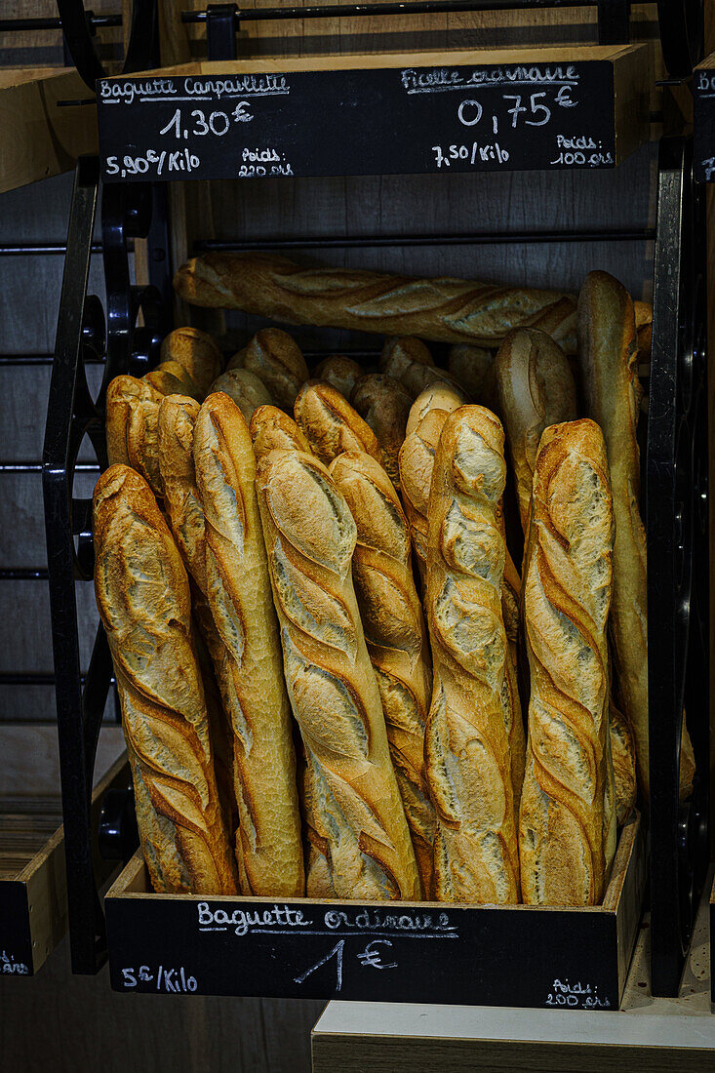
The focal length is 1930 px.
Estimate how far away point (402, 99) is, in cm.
148.2
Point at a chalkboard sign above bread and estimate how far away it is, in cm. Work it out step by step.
Pixel: (376, 114)
Endpoints: (101, 127), (647, 100)
Apparent span = √((647 − 101)² + (127 − 100)²) = 547 px
Actual span ≈ 42.3 cm
Depth = focal length × actual span ÷ apparent span = 1930 × 42.3 ÷ 547 = 149.2 cm
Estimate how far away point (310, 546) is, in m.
1.511
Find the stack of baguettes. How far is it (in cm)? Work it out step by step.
Pixel: (384, 592)
Endpoints: (379, 898), (384, 276)
Apparent span = √((384 − 379)² + (898 − 276)²) = 622 px
Actual span ≈ 50.9 cm
Depth = focal length × actual span ÷ apparent span = 1930 × 50.9 ÷ 622 = 157.9 cm
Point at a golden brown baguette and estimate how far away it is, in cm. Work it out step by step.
Pixel: (630, 534)
Endpoints: (600, 271), (648, 795)
Apparent span = √((648 − 600)² + (795 − 271)²) = 526 px
Actual span ≈ 44.3 cm
Depth = focal length × actual span ÷ apparent span = 1930 × 44.3 ÷ 526 = 162.5 cm
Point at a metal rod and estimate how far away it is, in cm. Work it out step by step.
Pixel: (433, 240)
Endpoints: (194, 247), (652, 234)
Apparent span = √((652 − 194)² + (247 − 234)²) = 458 px
Actual span ≈ 43.2 cm
Depth = focal length × actual span ÷ apparent span = 1930 × 43.2 ÷ 458 = 182.0 cm
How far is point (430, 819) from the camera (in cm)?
160.7
